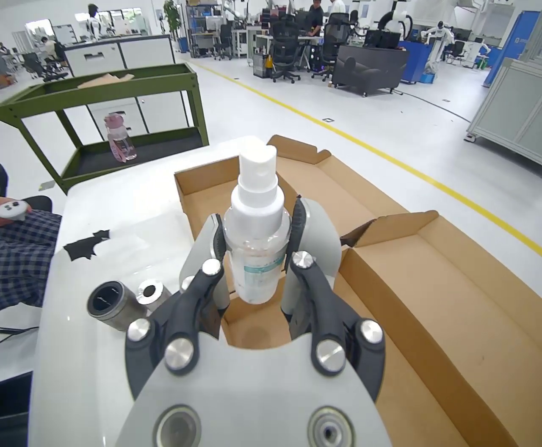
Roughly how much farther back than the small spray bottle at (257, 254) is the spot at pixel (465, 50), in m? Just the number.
3.76
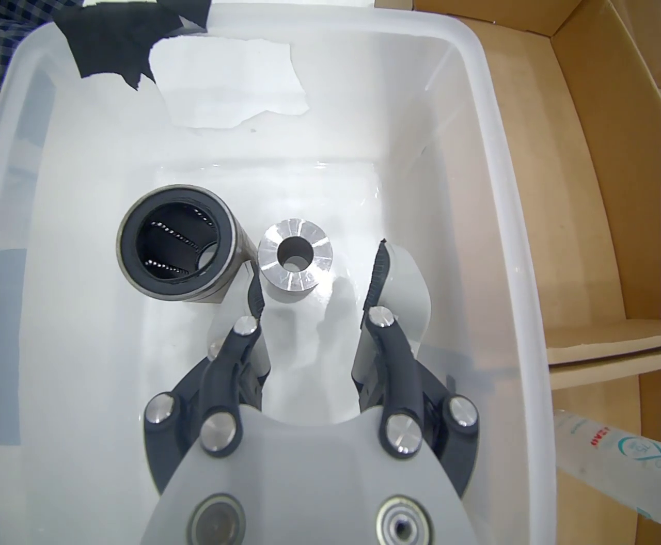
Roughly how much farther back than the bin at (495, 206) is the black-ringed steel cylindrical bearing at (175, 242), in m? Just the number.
0.04
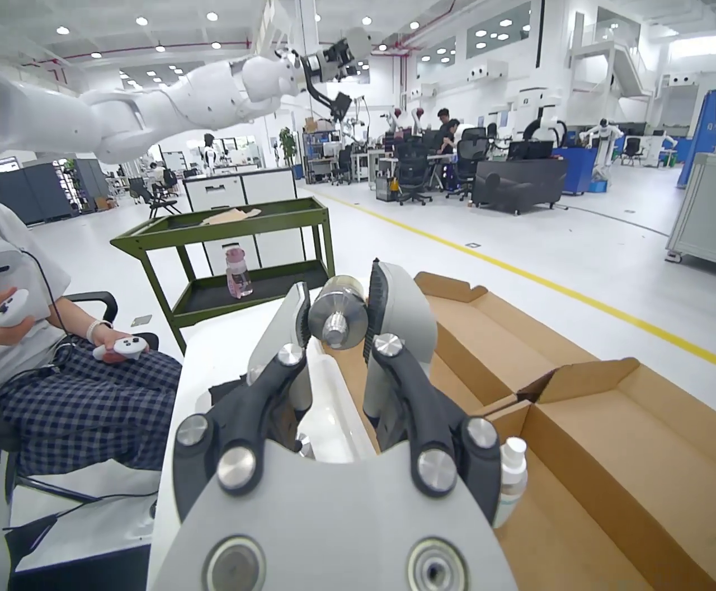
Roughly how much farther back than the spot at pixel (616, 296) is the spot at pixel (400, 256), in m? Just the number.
0.86
